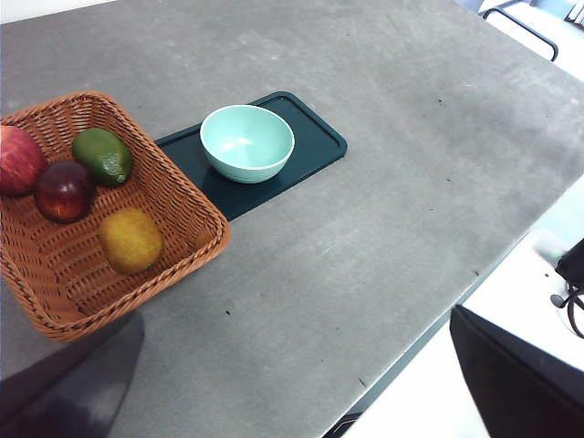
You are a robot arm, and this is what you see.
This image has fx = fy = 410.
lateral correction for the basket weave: 25cm left
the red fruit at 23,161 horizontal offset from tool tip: 29cm left
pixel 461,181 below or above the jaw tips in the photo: above
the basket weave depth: 43cm
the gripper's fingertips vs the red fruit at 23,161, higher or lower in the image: lower
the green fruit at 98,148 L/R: left
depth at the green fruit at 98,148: 47cm
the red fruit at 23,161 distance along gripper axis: 33cm
